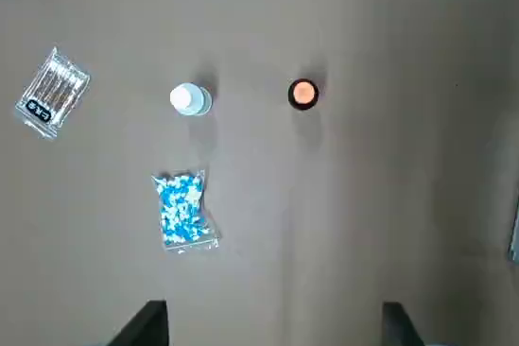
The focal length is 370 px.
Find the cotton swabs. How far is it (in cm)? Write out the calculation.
Position in the image: (50, 90)
Opposite edges: (30, 127), (73, 64)
Span in the image = √((73 − 30)² + (127 − 64)²) = 76 px
Real span ≈ 12.7 cm
Depth = focal length × real span ÷ span in the image = 370 × 12.7 ÷ 76 = 61.8 cm
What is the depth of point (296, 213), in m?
0.630
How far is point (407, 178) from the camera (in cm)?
62.1
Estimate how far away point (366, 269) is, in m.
0.649
